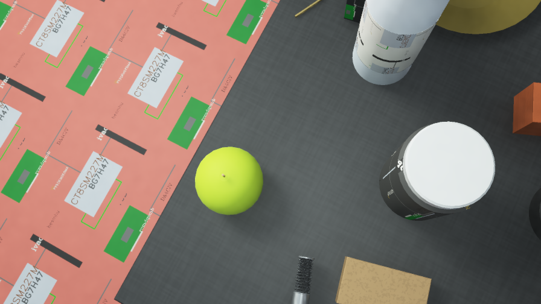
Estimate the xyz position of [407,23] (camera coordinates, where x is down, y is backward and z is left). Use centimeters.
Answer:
(-12.0, -45.5, -12.7)

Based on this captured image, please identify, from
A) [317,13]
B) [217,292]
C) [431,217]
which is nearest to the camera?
[431,217]

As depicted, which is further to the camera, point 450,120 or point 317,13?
point 317,13

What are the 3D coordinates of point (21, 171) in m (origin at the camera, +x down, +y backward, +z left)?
(0.060, -1.504, 0.764)

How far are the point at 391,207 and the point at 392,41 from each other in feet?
0.64

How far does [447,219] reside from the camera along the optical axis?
1.926ft

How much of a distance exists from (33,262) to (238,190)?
115.7 cm

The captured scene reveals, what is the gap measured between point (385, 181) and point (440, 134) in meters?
0.11

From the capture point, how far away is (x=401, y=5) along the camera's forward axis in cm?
43.5

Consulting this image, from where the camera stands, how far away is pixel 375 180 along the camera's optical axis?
602mm

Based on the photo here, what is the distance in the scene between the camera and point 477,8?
2.073ft

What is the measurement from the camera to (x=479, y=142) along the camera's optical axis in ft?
1.50

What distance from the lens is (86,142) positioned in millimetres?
1508

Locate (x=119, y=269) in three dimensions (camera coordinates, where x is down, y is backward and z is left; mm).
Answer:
(343, -1425, 438)

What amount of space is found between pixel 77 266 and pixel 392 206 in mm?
1149

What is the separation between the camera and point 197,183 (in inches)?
22.01

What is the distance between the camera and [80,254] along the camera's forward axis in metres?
1.44

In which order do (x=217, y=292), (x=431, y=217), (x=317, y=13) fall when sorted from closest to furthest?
(x=431, y=217), (x=217, y=292), (x=317, y=13)

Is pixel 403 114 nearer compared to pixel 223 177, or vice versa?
pixel 223 177

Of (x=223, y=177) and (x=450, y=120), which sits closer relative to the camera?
(x=223, y=177)

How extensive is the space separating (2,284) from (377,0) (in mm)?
1430

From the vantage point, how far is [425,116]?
61.3cm

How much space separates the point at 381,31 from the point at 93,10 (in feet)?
4.41
